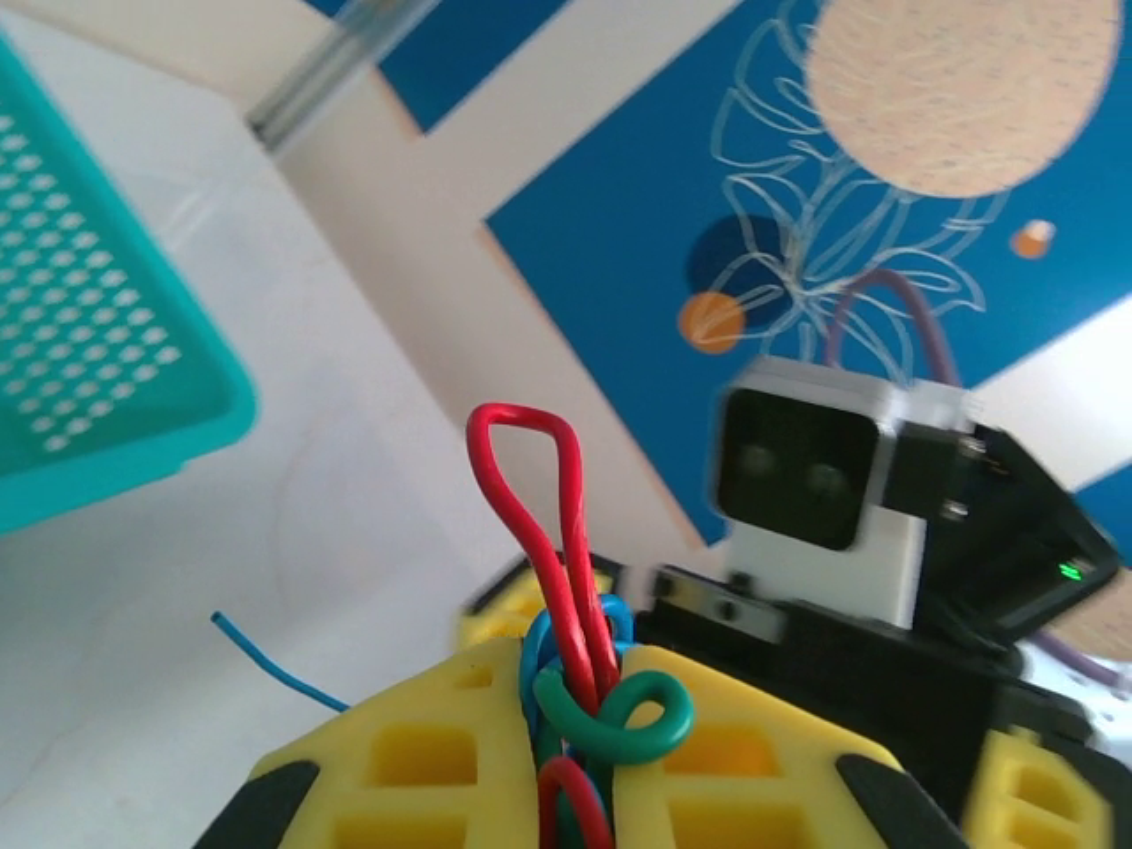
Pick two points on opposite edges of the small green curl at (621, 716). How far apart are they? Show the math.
Actual size: about 1.5 cm
Endpoints: (543, 711), (693, 722)
Size in the image = sqrt((693 - 543)^2 + (722 - 711)^2) = 150 px
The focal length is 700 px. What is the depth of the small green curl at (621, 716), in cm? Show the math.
Depth = focal length * actual size / size in the image = 700 * 1.5 / 150 = 7.0 cm
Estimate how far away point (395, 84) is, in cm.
73.7
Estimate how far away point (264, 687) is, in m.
0.353
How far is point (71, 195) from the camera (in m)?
0.305
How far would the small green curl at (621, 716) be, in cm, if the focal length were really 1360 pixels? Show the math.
Depth = focal length * actual size / size in the image = 1360 * 1.5 / 150 = 13.6 cm
